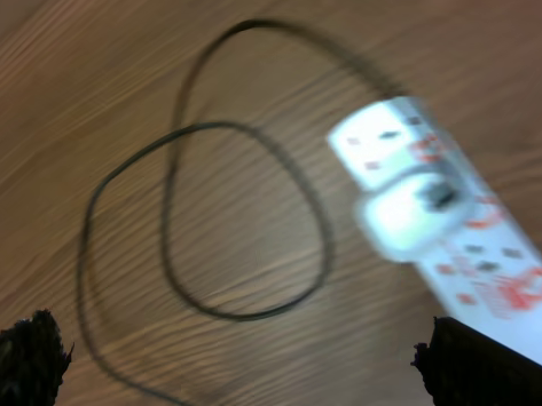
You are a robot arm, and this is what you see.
Is the white adapter positioned less than 0.3 m from the arm's fingertips? True or false?
True.
